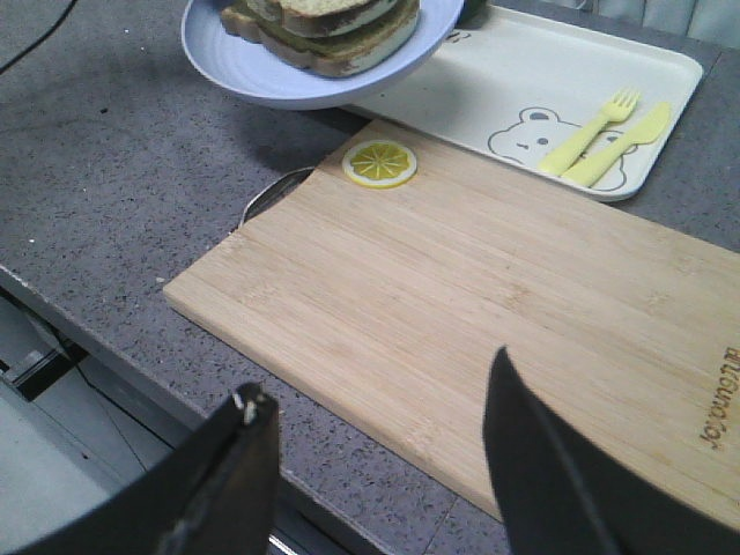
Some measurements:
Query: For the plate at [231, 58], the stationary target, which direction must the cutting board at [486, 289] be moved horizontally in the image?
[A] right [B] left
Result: B
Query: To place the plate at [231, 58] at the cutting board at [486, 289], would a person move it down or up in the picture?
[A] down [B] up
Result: A
